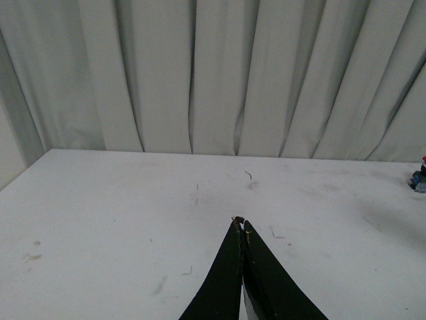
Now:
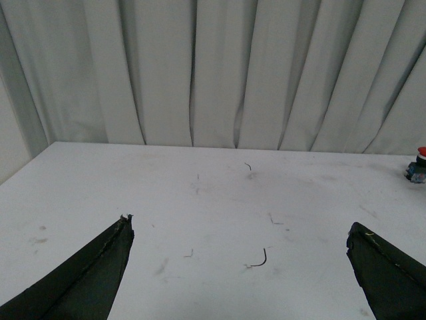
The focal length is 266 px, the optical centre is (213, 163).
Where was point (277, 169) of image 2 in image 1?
[279, 178]
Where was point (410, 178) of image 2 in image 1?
[414, 187]
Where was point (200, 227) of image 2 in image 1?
[199, 242]
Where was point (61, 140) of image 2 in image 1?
[57, 147]
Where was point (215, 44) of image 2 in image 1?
[215, 50]
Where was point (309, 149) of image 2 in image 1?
[311, 156]
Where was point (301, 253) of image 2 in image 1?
[303, 269]
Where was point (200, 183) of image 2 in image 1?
[200, 193]
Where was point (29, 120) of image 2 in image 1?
[24, 127]
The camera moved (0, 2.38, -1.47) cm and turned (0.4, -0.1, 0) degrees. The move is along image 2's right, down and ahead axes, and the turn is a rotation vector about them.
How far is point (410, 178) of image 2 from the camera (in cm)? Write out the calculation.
Match in image 1: (414, 187)
Lens distortion: small
Without the rotation = (414, 187) rotated by (-0.4, 0.1, 0) degrees = (415, 189)
Disparity in y = 189 − 178 = 11 px
Pixels from centre = 189 − 163 = 26 px
Depth = (focal length × move down − pixels from centre × move ahead) ÷ disparity = (266 × 2.38 − 26 × (-1.47)) ÷ 11 = (633.08 − (-38.22)) ÷ 11 = 671.3 ÷ 11 = 61.0 cm
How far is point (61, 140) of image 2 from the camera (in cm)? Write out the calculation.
Match in image 1: (57, 147)
Lens distortion: small
Without the rotation = (57, 147) rotated by (-0.4, 0.1, 0) degrees = (58, 149)
Disparity in y = 149 − 140 = 9 px, too small to triangulate
Depth by eye ≈ 70.8 cm
